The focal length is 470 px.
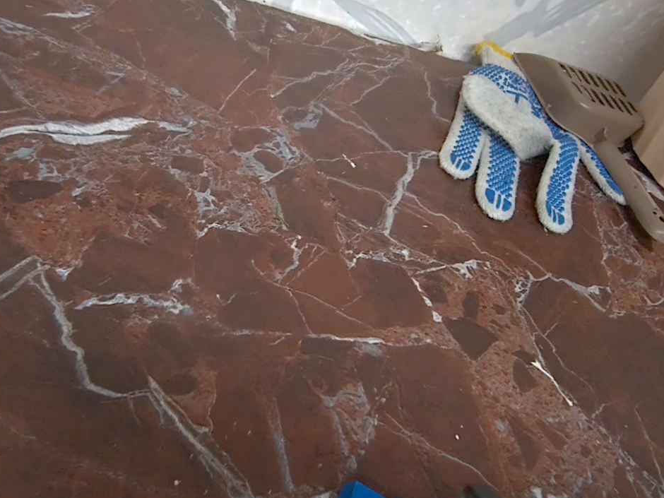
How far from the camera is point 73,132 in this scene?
0.257m

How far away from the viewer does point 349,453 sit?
228 mm

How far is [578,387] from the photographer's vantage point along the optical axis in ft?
1.012

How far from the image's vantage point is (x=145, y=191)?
0.257 m

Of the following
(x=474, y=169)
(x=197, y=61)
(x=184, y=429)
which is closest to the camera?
(x=184, y=429)

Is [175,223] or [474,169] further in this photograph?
[474,169]

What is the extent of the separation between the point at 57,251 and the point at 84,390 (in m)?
0.069

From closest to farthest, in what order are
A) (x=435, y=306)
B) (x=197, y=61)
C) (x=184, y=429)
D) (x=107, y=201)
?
(x=184, y=429) < (x=107, y=201) < (x=435, y=306) < (x=197, y=61)

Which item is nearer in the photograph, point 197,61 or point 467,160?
point 197,61

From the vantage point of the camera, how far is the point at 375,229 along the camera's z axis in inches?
12.29

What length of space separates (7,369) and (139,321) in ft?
0.197

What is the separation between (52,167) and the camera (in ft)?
0.782

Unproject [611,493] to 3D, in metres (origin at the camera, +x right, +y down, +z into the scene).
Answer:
(0.134, 0.114, 0.278)

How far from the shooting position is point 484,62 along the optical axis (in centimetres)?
47.6

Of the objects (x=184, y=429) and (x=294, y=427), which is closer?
(x=184, y=429)

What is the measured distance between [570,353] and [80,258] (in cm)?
28.5

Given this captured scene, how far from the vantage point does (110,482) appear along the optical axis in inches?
6.99

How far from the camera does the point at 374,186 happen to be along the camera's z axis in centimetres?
33.4

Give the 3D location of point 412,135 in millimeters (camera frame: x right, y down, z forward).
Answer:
(56, -81, 381)

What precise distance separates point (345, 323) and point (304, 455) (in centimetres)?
7.1

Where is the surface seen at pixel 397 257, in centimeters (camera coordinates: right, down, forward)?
(3.6, 0.5, 30.7)

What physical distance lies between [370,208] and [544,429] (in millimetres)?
146

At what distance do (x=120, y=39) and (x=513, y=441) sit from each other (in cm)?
33.6
